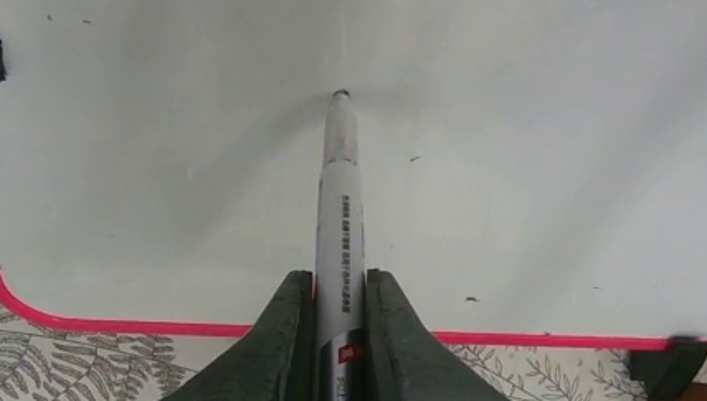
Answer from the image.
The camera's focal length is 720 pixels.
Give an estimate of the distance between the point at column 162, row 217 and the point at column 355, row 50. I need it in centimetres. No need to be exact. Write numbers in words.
Eight centimetres
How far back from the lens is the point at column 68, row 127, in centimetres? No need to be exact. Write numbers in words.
Nineteen centimetres
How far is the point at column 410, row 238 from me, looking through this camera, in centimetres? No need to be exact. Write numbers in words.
Twenty-three centimetres
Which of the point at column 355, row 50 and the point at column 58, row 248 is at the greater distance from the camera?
The point at column 58, row 248
